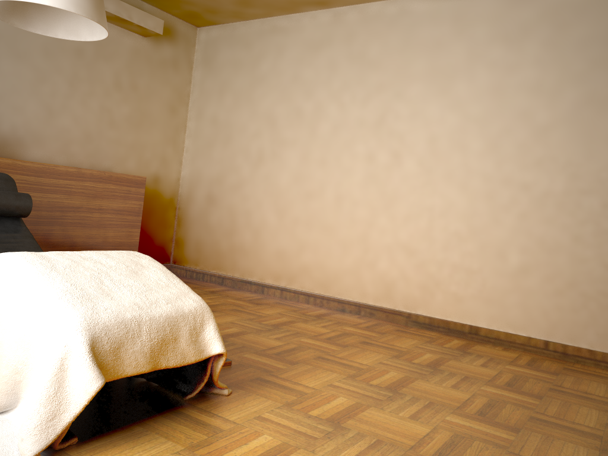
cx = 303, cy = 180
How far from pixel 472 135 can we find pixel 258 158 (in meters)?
1.90

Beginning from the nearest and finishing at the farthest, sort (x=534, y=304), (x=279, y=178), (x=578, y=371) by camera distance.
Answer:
(x=578, y=371)
(x=534, y=304)
(x=279, y=178)

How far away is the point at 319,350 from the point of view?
114 inches

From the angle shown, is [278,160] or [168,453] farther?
[278,160]

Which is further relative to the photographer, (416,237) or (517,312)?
(416,237)

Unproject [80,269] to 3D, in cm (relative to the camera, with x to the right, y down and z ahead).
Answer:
(-79, 31, 185)

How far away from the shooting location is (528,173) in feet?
11.3

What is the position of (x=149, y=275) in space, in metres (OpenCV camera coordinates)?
(-0.60, 0.37, 2.03)

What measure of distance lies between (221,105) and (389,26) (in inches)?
70.4

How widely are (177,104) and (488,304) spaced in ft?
11.0

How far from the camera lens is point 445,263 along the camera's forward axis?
12.1 feet

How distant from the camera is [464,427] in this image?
2.00 m

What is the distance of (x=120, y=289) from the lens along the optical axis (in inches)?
72.1

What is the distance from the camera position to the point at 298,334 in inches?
126

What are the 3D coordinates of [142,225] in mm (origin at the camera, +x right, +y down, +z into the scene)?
(-1492, 412, 4853)

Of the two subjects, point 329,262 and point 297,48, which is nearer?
point 329,262

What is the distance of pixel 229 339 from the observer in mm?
2929

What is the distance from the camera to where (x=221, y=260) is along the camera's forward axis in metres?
4.82

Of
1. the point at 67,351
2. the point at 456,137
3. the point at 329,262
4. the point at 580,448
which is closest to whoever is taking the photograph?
the point at 67,351

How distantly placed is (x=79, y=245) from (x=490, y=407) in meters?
2.95

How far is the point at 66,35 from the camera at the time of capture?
2.34 m

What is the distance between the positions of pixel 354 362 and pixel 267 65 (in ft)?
9.53

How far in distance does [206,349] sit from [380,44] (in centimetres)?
296
